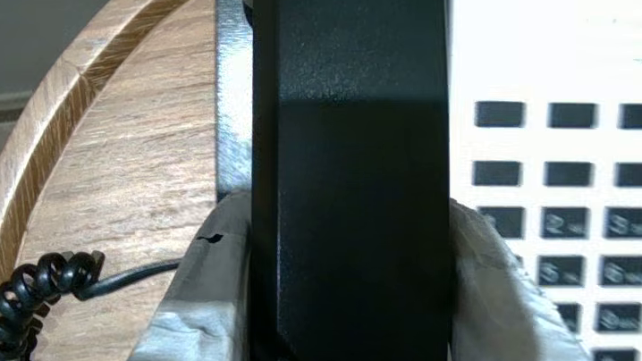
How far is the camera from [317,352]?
3.48 inches

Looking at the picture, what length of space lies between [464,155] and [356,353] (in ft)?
0.34

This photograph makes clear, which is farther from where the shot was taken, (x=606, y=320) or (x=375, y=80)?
(x=606, y=320)

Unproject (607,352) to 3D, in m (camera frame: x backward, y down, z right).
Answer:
(-0.184, 0.056, 0.093)

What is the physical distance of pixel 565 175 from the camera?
0.594ft

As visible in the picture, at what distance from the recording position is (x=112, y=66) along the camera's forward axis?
220 mm

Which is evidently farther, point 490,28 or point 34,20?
point 34,20

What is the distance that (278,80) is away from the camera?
0.10 metres

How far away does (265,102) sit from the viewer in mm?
98

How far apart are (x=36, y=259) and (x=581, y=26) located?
20.3 centimetres

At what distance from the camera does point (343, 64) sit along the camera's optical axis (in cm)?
9.9

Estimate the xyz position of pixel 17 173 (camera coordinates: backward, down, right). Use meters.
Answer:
(-0.207, -0.002, -0.112)

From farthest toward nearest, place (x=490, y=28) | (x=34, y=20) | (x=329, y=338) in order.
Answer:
(x=34, y=20), (x=490, y=28), (x=329, y=338)

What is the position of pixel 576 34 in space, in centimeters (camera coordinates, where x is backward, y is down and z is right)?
(-18.1, -4.3, 7.6)

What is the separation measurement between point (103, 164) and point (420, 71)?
15.5cm

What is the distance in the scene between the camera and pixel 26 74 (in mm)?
657

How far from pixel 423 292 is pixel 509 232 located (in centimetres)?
9.8

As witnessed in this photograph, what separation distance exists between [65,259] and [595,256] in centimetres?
18.4

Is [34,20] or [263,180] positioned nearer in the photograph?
[263,180]

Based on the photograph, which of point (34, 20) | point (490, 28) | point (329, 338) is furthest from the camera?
point (34, 20)

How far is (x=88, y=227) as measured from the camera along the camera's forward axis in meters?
0.21

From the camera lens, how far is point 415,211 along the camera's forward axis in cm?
9.5
